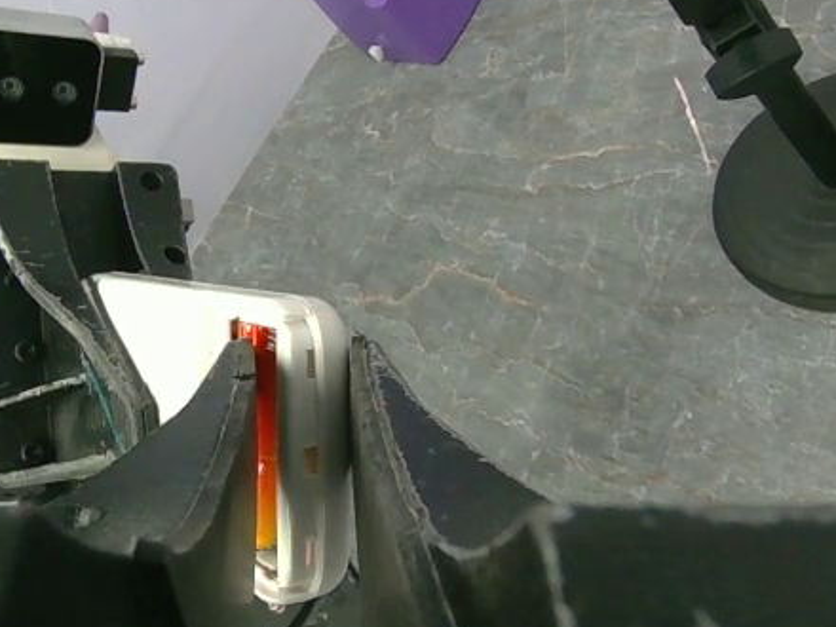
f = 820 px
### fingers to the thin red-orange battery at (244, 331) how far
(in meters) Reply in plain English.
0.012 m from the fingertips.

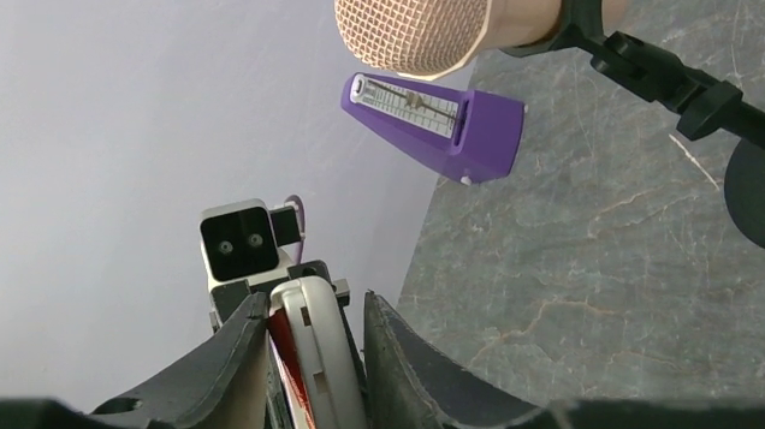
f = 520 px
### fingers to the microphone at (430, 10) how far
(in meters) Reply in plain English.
0.092 m from the fingertips.

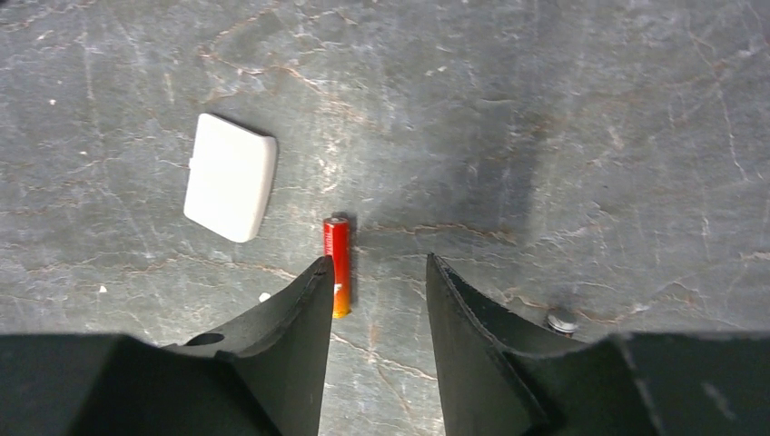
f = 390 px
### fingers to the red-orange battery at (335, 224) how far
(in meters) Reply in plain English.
0.026 m from the fingertips.

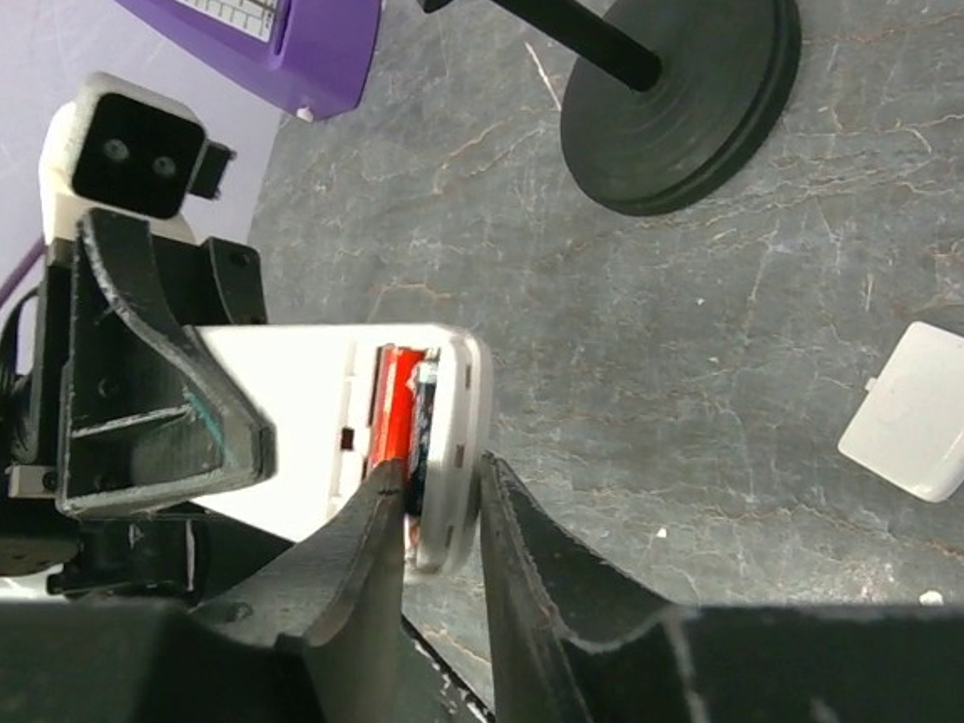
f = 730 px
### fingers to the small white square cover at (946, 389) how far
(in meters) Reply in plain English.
0.171 m from the fingertips.

